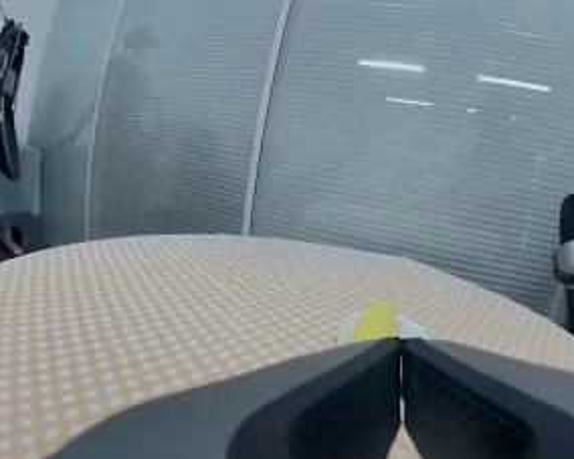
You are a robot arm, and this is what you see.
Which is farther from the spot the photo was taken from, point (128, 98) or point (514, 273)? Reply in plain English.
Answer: I think point (128, 98).
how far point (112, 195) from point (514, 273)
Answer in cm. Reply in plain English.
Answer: Around 174.5 centimetres.
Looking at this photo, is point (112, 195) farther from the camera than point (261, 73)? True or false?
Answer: True.
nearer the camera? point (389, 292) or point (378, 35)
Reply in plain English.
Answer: Point (389, 292) is nearer the lens.
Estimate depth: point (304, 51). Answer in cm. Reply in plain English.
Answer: About 95.0 centimetres from the camera.
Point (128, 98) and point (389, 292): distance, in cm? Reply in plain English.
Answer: Close to 148.0 centimetres.
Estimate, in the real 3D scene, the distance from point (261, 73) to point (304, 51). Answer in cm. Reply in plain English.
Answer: About 17.5 centimetres apart.
